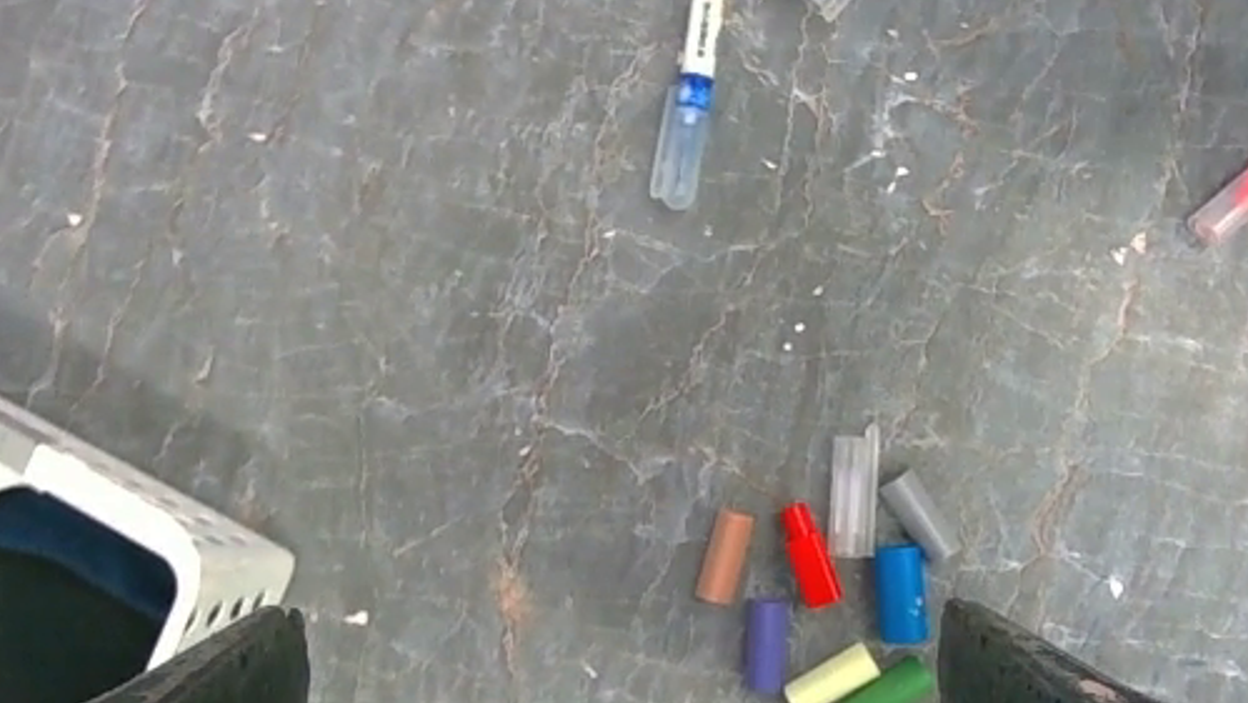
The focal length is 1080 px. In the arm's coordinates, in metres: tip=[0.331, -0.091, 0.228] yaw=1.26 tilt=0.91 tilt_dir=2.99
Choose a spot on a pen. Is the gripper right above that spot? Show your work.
Pen: at (684, 123)
Going straight down, the gripper lands at: (751, 553)
Error right in the picture ≈ -0.021 m
Error up in the picture ≈ 0.143 m
Picture right, in the arm's axes = (cos(yaw), sin(yaw)) = (cos(1.26), sin(1.26)) = (0.306, 0.952)
Picture up, in the arm's axes = (-sin(yaw), cos(yaw)) = (-0.952, 0.306)
Move = error right × picture right + error up × picture up = -0.021 × (0.306, 0.952) + 0.143 × (-0.952, 0.306) = (-0.143, 0.024) m
Target = tip + move = (0.331, -0.091) + (-0.143, 0.024) = (0.188, -0.067) m
Distance to move = √((-0.143)² + 0.024²) = 0.145 m
Lined up (within 0.02 m)? 0.145 ≥ 0.02, so no
